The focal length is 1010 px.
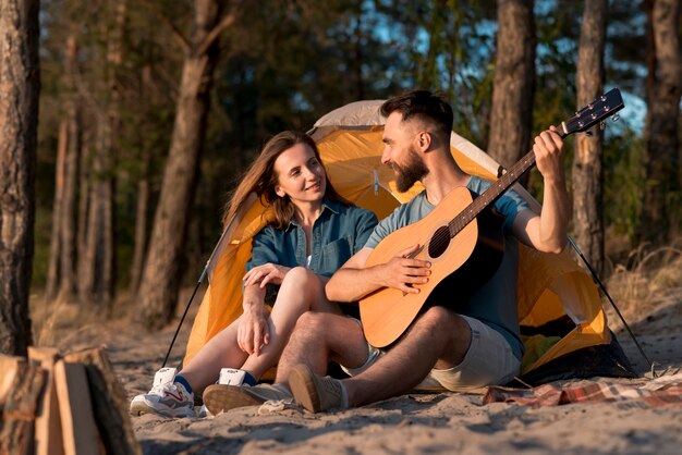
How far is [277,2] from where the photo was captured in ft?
41.2

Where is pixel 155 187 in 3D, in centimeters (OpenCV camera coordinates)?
(-297, -64, 1614)

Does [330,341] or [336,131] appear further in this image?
[336,131]

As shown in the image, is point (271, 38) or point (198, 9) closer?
point (198, 9)

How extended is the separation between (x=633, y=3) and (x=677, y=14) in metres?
8.90

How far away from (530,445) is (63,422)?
51.3 inches

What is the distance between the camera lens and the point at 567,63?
9.23 metres

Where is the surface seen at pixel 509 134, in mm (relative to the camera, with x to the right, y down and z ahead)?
(1270, -703, 7609)

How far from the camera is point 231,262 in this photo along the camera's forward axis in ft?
18.1

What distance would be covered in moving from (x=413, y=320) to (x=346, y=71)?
15.5 metres

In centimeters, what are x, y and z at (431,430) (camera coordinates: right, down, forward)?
(27, 61, 302)

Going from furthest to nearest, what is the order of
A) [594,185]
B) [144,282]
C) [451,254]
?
[144,282], [594,185], [451,254]

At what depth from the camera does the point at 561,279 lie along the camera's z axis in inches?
191

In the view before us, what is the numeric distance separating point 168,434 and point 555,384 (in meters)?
1.86

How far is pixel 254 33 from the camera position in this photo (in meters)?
14.9

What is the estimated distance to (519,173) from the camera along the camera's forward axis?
12.7ft

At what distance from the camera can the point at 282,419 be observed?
3520 mm

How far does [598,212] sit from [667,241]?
2312mm

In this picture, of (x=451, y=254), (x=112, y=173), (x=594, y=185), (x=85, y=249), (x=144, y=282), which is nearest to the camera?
(x=451, y=254)

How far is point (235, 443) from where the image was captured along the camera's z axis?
3.14 m

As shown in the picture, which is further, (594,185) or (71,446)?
(594,185)

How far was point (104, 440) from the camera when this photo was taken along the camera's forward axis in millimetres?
2912

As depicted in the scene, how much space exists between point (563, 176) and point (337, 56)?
1647 cm
